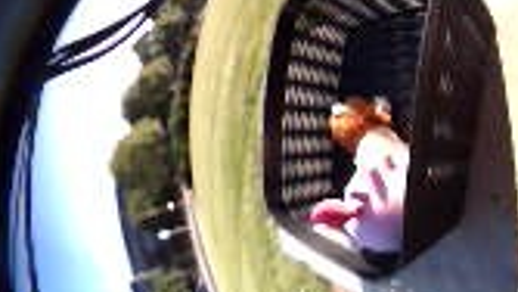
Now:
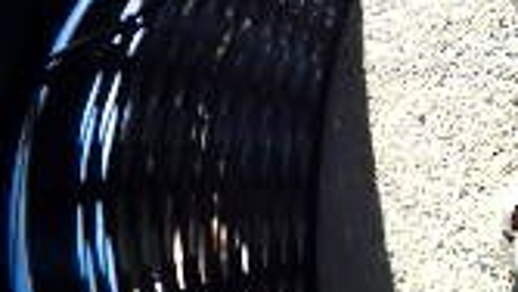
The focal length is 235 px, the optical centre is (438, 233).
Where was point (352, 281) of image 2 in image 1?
[493, 154]
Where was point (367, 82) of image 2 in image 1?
[505, 81]
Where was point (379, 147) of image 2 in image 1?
[511, 107]
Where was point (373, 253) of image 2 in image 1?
[506, 142]
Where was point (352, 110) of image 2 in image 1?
[497, 90]
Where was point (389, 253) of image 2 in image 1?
[512, 142]
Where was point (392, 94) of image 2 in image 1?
[516, 89]
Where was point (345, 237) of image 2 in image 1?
[492, 137]
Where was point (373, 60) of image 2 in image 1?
[507, 73]
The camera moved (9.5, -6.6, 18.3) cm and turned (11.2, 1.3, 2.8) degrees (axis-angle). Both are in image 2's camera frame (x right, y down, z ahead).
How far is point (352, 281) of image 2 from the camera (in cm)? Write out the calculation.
Match in image 1: (493, 154)
Lens distortion: small
Corrected for the turn = (493, 154) rotated by (-11.2, -1.3, -2.8) degrees = (482, 200)
Parallax in x = 482 - 352 = 130 px
Pixels from centre = 482 - 438 = 44 px
Depth = (focal length * move right - pixels from centre * move ahead) / parallax = (235 * 9.5 - 44 * 18.3) / 130 = (2232.5 - 805.2) / 130 = 1427.3 / 130 = 11.0 cm
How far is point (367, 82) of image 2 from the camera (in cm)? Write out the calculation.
Match in image 1: (505, 81)
Lens distortion: too large to triangulate
Depth by eye ~ 8.8 cm
